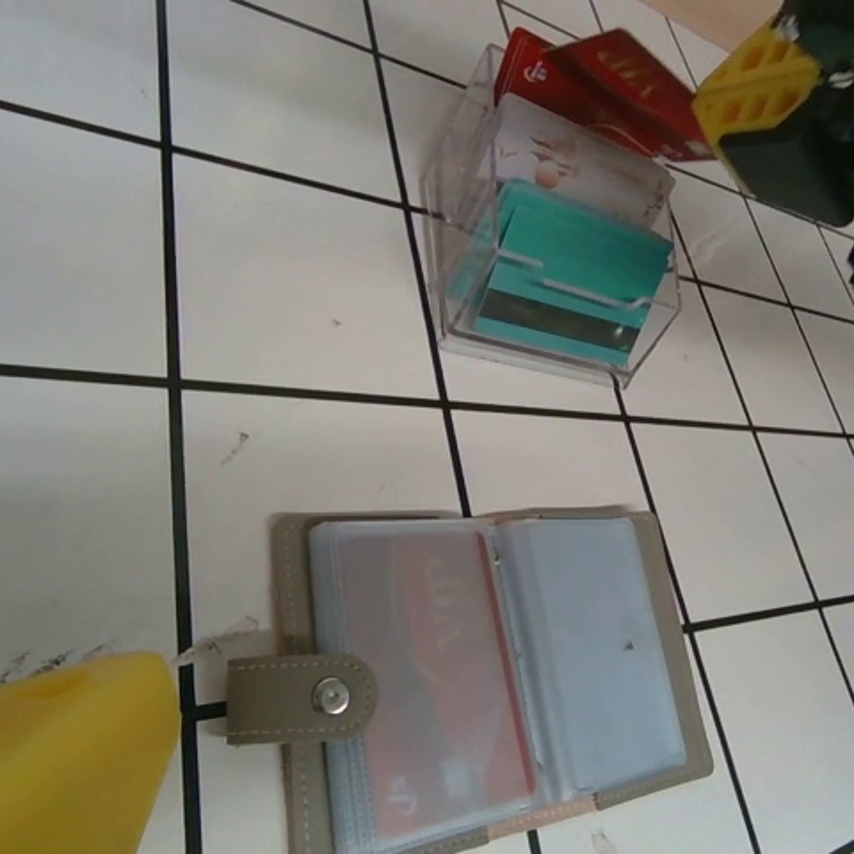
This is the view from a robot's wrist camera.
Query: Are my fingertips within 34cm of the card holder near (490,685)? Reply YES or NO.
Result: YES
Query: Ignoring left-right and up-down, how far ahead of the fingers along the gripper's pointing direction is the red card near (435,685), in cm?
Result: 8.9
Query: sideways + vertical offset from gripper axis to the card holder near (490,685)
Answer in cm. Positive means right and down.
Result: [-0.9, 10.1]
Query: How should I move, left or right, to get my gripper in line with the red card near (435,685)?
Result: left
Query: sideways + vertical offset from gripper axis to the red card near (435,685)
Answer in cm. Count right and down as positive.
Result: [-2.5, 9.3]
